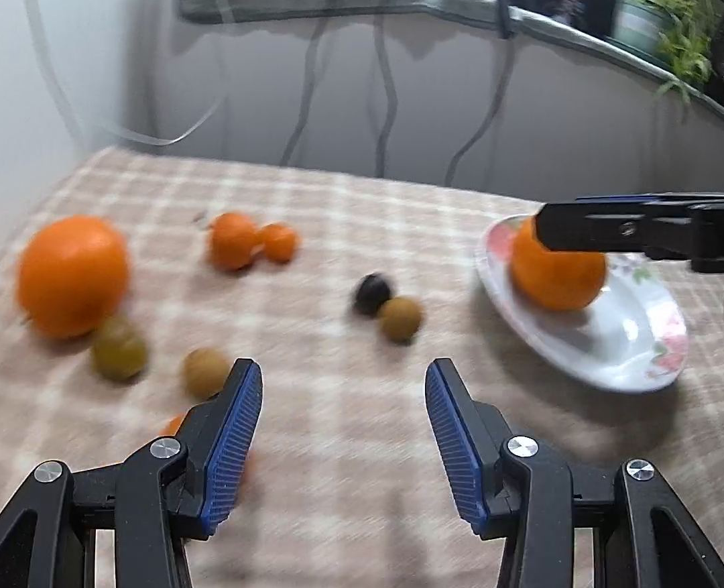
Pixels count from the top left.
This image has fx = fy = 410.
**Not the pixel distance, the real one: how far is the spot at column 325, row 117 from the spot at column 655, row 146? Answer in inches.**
approx 21.8 inches

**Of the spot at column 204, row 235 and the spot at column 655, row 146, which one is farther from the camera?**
The farther one is the spot at column 655, row 146.

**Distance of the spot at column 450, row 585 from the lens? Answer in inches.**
Its depth is about 5.5 inches.

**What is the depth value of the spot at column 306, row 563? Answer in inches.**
Looks like 5.5 inches.

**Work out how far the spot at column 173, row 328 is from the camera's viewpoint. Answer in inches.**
Approximately 8.6 inches.

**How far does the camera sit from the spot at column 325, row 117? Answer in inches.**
It's roughly 20.2 inches from the lens.

